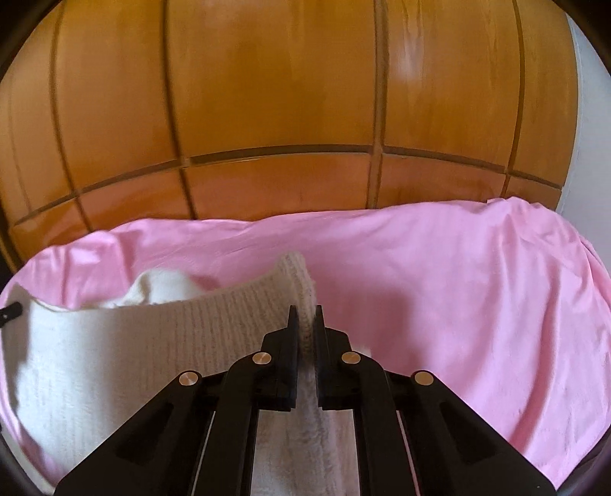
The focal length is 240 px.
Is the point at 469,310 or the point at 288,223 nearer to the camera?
the point at 469,310

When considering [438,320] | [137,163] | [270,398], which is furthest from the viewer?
[137,163]

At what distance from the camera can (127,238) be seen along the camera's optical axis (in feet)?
1.348

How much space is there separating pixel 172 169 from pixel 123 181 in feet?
0.490

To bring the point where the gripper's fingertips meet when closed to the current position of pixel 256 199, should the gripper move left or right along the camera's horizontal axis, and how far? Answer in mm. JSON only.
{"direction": "left", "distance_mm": 102}

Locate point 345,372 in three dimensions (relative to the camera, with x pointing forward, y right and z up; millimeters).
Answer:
(72, 13, -40)

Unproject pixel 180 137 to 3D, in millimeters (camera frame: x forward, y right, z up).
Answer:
(362, -240, 222)

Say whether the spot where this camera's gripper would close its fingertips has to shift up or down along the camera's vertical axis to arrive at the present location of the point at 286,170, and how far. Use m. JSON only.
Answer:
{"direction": "up", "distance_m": 0.194}

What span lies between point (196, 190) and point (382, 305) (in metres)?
0.410

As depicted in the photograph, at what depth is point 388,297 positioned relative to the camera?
305 mm

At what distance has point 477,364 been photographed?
0.215 meters

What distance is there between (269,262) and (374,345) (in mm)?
200

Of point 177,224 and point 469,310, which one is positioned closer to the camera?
point 469,310

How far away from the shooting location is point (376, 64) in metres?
0.280

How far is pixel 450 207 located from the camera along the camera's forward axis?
1.341ft

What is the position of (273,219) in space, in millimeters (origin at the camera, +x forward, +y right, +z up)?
(464, -67, 70)

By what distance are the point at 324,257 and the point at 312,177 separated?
167 mm

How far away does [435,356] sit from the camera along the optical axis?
234mm

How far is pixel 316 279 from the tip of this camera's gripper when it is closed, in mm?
205

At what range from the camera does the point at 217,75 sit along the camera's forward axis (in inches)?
11.40

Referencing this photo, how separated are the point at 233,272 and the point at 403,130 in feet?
1.268

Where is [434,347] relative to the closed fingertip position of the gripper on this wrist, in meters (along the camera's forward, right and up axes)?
(0.114, 0.155, -0.078)

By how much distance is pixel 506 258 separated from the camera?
32.2 centimetres

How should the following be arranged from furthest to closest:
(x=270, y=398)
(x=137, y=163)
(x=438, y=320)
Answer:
1. (x=137, y=163)
2. (x=438, y=320)
3. (x=270, y=398)

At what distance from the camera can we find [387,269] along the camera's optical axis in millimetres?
341

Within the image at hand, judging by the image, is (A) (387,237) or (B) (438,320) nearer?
(B) (438,320)

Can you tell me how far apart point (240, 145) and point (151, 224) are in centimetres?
27.7
